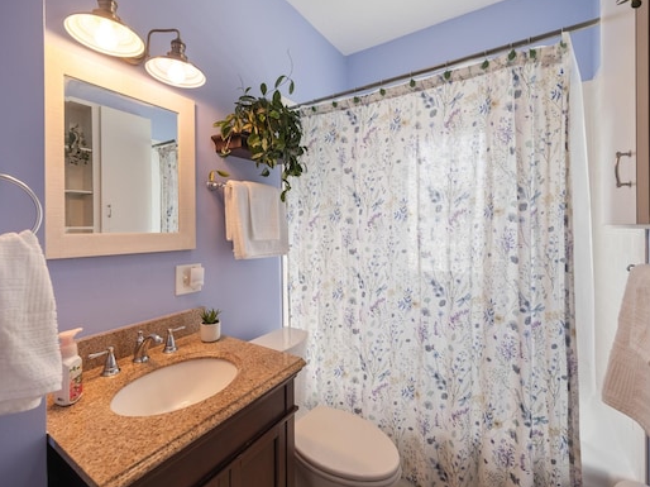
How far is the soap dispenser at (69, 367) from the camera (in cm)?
81.5
